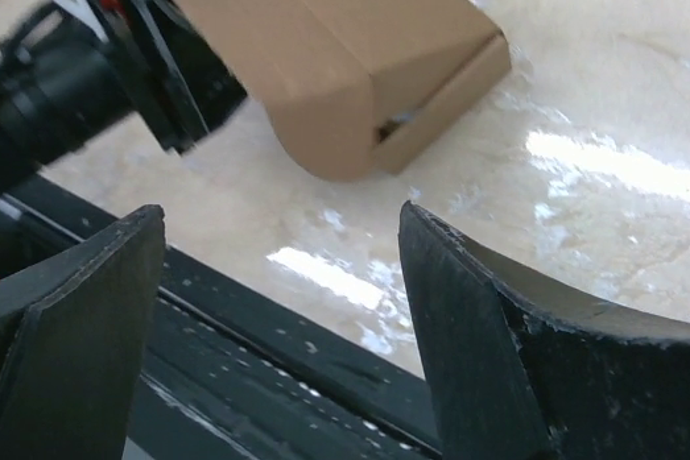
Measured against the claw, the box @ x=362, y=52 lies right.
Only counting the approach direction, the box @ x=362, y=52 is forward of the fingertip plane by 4.1 inches.
